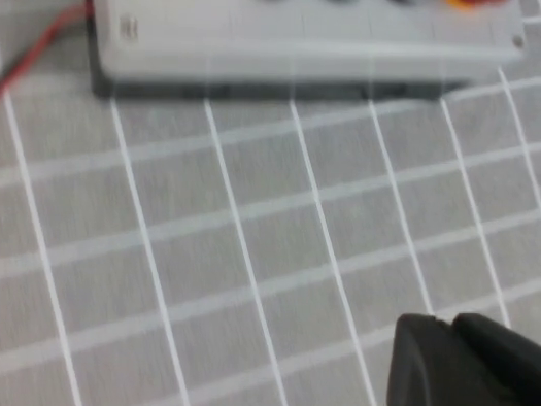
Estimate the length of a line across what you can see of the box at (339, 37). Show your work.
Actual size ≈ 20.8 cm
Endpoints: (89, 37), (525, 37)
Size in pixels = 525 − 89 = 436 px
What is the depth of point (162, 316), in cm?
29.8
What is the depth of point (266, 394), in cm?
30.6
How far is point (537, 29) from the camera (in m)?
0.39
